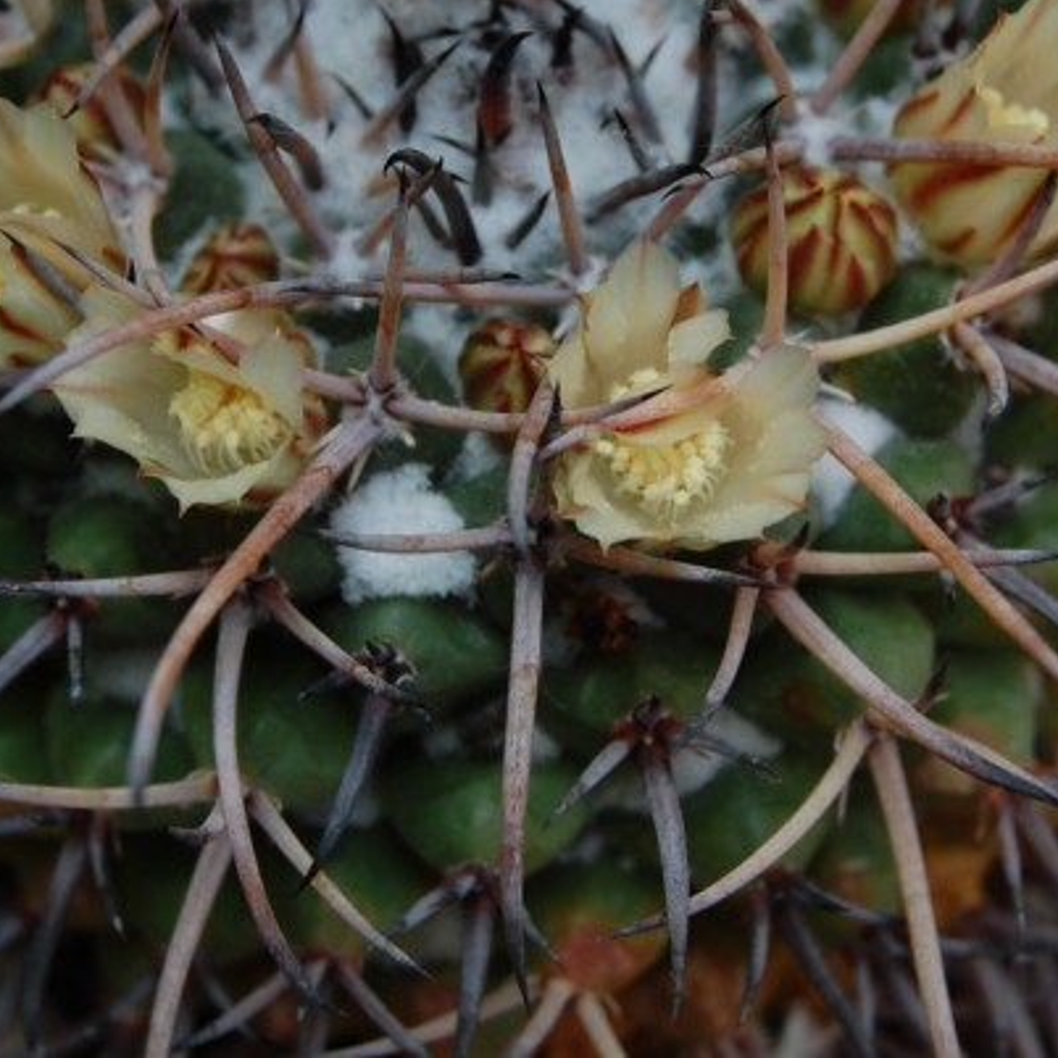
For the pale yellow flower located at 696,443, the width is two centimetres.
